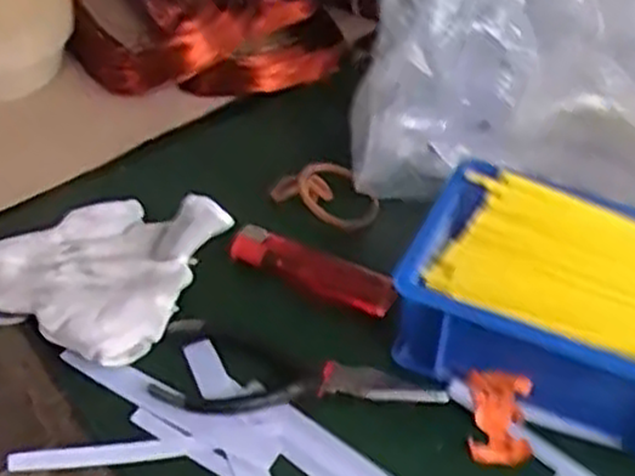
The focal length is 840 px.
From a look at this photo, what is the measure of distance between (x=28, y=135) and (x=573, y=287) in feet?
1.296

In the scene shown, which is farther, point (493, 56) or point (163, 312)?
point (493, 56)

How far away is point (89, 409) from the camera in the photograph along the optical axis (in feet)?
1.220

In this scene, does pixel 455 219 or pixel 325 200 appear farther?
pixel 325 200

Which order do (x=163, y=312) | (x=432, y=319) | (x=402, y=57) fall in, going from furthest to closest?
(x=402, y=57)
(x=163, y=312)
(x=432, y=319)

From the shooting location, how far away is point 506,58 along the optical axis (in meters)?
0.434

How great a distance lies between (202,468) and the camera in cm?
34.9

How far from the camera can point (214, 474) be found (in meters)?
0.347

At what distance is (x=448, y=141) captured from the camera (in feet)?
1.522

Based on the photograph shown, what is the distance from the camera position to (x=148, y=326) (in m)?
0.382

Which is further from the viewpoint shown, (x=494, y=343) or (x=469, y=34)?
(x=469, y=34)

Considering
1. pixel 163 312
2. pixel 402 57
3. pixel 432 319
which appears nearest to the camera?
pixel 432 319

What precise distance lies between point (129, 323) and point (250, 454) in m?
0.083

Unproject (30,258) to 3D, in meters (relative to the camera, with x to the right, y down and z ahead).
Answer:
(-0.138, 0.010, 0.403)

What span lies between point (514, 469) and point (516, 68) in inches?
8.11

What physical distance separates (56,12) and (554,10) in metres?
0.302

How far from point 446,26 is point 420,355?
0.166 metres

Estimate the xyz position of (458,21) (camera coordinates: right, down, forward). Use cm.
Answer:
(7.1, -10.9, 42.3)

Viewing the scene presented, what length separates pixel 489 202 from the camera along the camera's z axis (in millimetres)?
385

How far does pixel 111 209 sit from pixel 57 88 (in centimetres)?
17.3

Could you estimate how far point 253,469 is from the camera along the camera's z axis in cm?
34.8

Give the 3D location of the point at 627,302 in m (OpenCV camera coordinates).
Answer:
(0.130, 0.027, 0.352)

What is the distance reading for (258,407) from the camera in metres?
0.366
